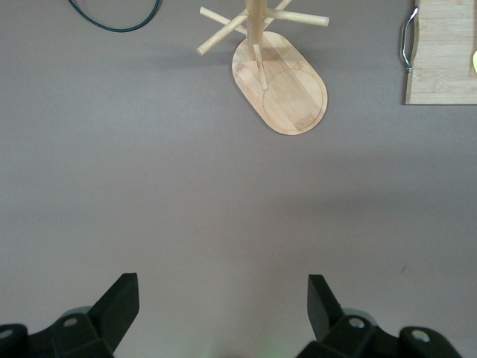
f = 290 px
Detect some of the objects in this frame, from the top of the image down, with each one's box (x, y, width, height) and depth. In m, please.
wooden mug tree: [198, 0, 131, 135], 0.574 m
wooden tray: [405, 0, 72, 104], 0.553 m
wooden tray: [232, 31, 96, 104], 0.577 m

